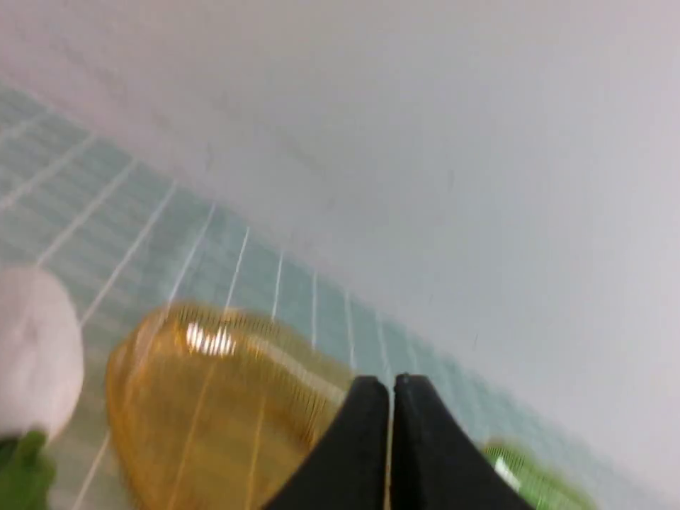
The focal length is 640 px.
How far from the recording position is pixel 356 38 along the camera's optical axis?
70.1 centimetres

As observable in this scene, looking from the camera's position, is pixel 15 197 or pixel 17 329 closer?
pixel 17 329

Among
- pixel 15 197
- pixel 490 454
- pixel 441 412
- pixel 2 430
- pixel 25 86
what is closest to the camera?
pixel 441 412

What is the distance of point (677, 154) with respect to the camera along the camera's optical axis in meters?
0.76

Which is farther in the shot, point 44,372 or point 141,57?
point 141,57

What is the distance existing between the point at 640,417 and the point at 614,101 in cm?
46.8

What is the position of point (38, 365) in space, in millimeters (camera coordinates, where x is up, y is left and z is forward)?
(-55, 148, 326)

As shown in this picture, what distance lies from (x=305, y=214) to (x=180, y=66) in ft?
0.71

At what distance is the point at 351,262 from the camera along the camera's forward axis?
818mm

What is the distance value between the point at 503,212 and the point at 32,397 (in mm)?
601

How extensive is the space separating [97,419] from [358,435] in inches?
13.15

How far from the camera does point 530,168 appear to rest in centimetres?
76.6

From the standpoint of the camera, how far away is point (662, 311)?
0.84m

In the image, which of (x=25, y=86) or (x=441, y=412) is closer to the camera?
(x=441, y=412)

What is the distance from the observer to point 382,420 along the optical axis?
0.10m

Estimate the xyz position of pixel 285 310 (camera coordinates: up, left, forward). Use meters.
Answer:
(-0.056, 0.055, 0.644)

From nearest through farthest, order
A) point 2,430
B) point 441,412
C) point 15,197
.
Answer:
point 441,412, point 2,430, point 15,197

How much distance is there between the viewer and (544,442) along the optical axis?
790 millimetres

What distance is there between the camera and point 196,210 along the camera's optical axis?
2.343 feet

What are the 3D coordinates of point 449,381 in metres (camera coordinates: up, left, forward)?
(-0.152, -0.132, 0.761)

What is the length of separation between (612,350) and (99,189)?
68.0 centimetres

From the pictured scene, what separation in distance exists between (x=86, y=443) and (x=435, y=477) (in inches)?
13.06

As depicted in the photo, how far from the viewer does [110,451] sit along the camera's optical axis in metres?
0.37
